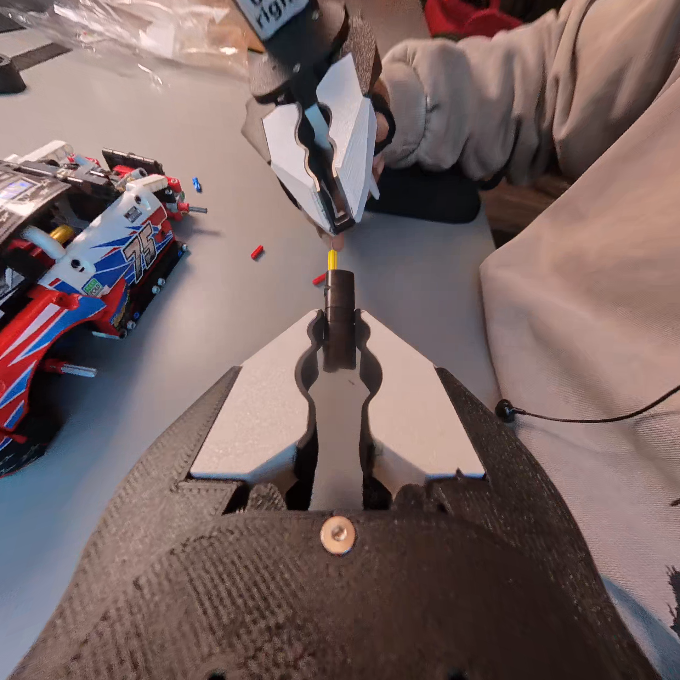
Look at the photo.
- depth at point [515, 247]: 25.5 cm
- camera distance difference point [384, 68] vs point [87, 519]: 11.9 cm
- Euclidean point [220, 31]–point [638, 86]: 53.8 cm
